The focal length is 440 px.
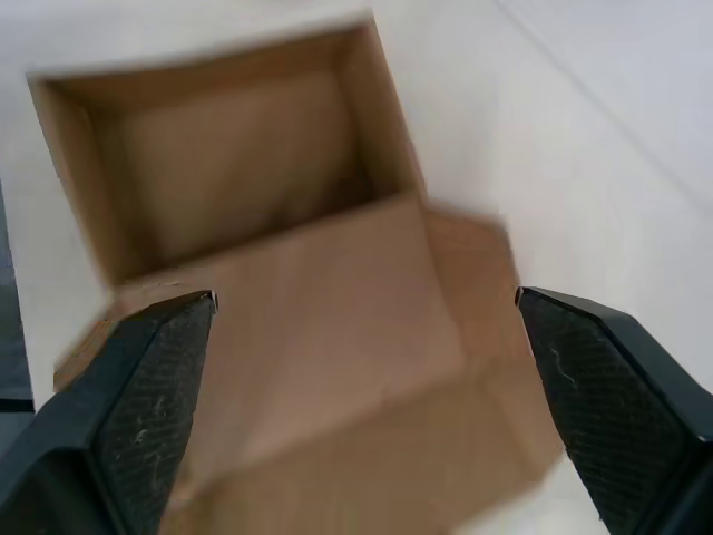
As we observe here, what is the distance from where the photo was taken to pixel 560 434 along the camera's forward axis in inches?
3.29

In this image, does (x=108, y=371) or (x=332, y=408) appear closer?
(x=108, y=371)

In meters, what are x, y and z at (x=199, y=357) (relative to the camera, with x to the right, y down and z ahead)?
(-0.031, 0.019, 0.091)

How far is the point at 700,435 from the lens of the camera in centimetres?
5.4

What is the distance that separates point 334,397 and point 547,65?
0.979ft

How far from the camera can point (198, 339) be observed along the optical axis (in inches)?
3.55

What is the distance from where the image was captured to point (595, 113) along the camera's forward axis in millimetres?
317

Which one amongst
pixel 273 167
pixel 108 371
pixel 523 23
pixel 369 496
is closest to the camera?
pixel 108 371

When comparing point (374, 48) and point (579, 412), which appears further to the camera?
point (374, 48)

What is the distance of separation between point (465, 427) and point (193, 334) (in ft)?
0.549

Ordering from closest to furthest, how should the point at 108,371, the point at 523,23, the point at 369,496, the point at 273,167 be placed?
the point at 108,371 < the point at 369,496 < the point at 273,167 < the point at 523,23

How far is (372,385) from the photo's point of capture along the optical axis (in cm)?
22.0

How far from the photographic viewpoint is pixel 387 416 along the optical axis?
0.215 metres

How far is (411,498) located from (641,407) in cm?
15.5

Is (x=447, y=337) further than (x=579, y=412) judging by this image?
Yes

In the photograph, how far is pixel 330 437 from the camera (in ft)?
0.684

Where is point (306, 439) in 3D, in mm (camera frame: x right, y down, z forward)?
(-19, 82, 207)

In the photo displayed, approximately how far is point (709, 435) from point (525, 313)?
0.045m

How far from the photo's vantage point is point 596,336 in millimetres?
72

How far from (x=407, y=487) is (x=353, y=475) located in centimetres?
2.5

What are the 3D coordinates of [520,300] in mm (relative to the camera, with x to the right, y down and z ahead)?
(39, 8, 98)

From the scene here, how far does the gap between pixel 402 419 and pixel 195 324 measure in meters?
0.154

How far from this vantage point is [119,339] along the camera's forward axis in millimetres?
69
